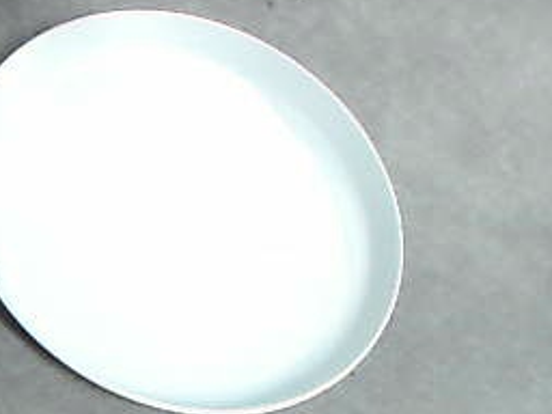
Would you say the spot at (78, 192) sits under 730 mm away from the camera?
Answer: yes
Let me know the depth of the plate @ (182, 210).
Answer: 412 mm
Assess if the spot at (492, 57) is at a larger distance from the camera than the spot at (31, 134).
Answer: yes
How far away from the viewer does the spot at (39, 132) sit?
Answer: 402 mm
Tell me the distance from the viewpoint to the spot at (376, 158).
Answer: 451 mm
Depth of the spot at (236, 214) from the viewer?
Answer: 422 mm
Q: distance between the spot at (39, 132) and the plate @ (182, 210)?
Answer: 66 mm
